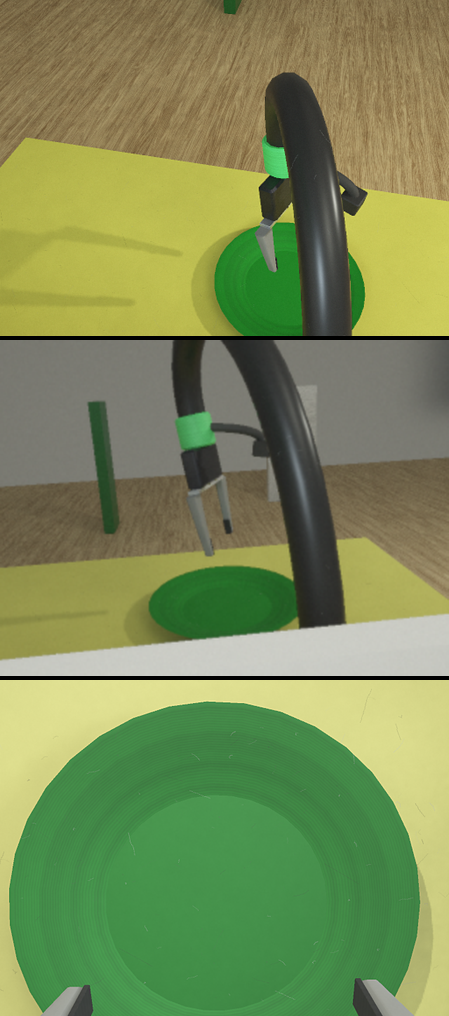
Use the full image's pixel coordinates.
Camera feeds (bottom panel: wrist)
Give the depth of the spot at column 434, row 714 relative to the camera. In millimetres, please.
262 mm, roughly.
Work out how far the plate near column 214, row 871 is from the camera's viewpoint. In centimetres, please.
About 26.5 cm.
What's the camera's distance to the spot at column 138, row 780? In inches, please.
I'd say 9.8 in.
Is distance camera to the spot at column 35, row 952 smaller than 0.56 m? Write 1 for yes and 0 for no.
1
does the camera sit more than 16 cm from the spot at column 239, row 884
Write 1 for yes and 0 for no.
1
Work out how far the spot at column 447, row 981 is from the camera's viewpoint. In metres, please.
It's about 0.283 m away.
